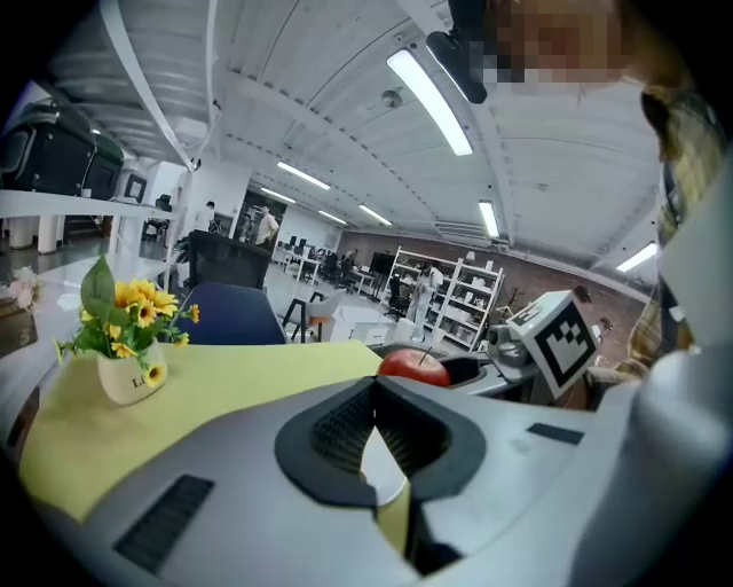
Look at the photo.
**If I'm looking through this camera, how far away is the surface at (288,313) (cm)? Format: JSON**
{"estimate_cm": 136.8}

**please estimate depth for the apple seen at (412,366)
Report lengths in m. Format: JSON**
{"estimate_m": 0.157}

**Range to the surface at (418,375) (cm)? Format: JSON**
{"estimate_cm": 15.1}

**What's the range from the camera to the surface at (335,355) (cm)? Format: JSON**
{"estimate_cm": 50.9}

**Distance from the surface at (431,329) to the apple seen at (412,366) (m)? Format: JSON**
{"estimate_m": 4.634}

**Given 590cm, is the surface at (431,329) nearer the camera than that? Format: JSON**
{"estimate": true}

